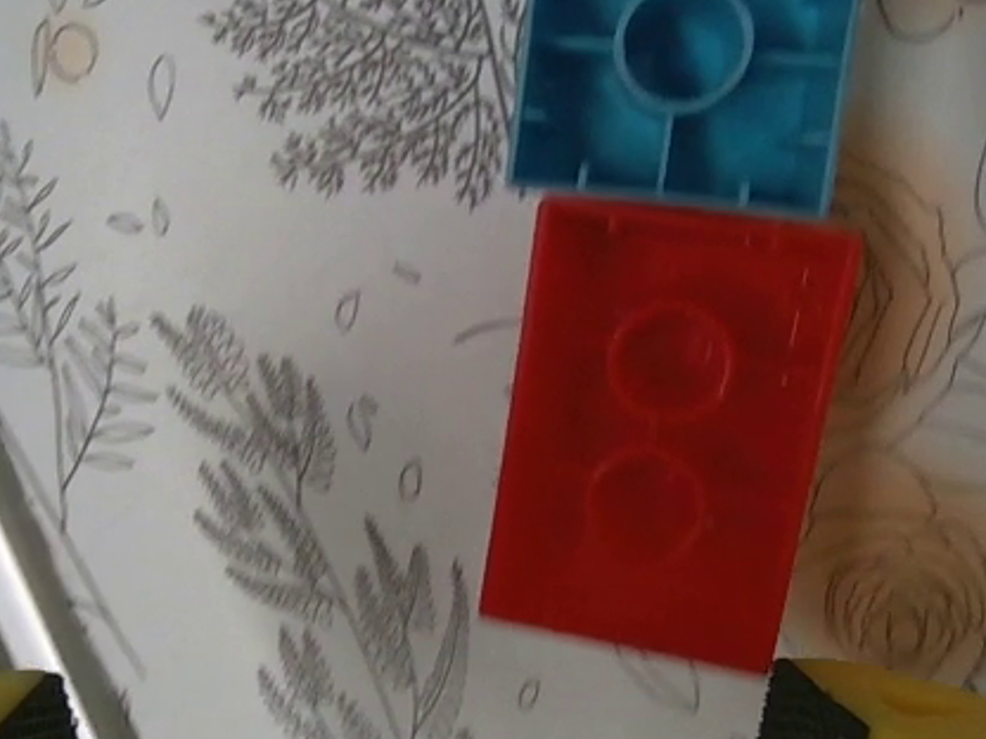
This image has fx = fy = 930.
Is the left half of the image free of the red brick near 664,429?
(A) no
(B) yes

B

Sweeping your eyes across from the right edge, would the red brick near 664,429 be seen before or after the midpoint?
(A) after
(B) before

B

